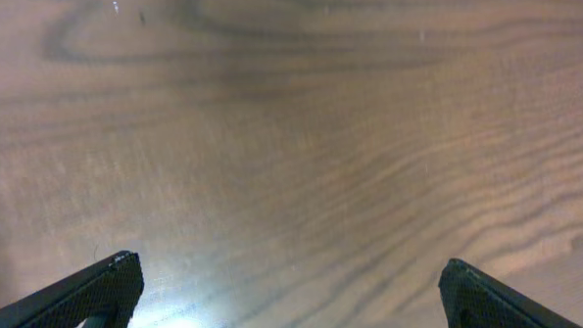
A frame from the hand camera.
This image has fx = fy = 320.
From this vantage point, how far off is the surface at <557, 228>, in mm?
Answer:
290 mm.
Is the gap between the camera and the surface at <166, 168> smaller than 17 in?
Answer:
Yes.
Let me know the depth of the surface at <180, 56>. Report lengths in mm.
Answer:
241 mm.
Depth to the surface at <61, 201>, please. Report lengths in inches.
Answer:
8.7 in.
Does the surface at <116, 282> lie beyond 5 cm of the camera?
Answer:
Yes.
